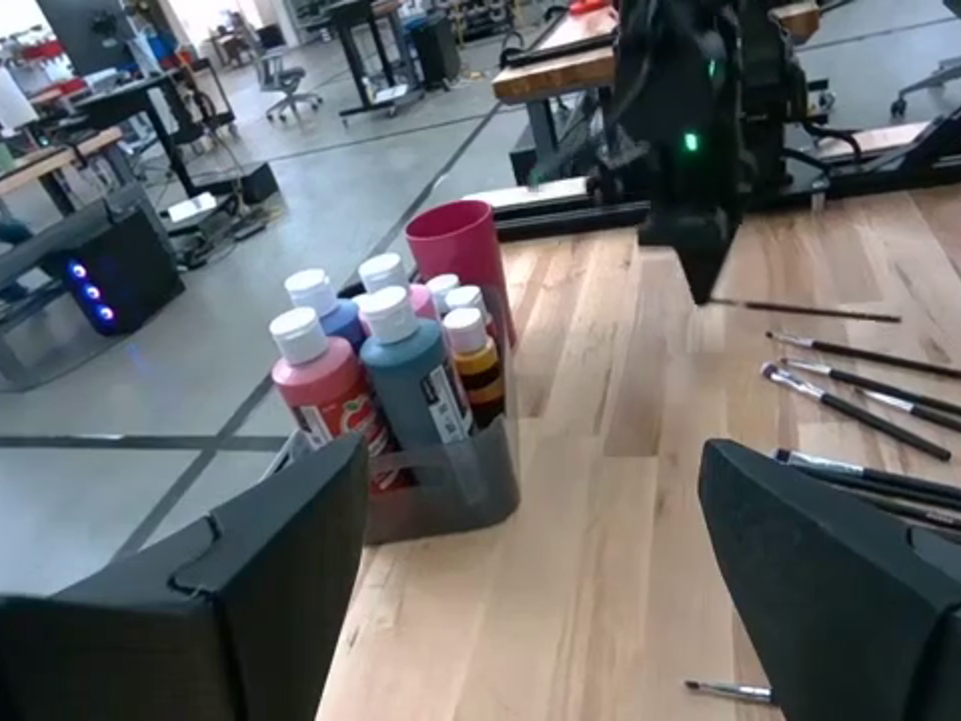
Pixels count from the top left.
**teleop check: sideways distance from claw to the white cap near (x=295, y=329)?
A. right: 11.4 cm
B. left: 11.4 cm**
B

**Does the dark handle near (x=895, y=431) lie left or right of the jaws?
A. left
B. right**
B

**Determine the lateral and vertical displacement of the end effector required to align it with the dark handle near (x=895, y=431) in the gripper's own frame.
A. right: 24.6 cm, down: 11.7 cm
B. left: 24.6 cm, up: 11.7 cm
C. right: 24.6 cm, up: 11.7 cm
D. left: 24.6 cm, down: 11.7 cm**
A

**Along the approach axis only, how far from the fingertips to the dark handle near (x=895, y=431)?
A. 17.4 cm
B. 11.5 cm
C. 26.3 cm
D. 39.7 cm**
C

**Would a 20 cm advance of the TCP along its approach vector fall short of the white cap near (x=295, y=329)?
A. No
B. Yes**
B

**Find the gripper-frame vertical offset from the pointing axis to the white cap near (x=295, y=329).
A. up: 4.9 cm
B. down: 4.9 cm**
B

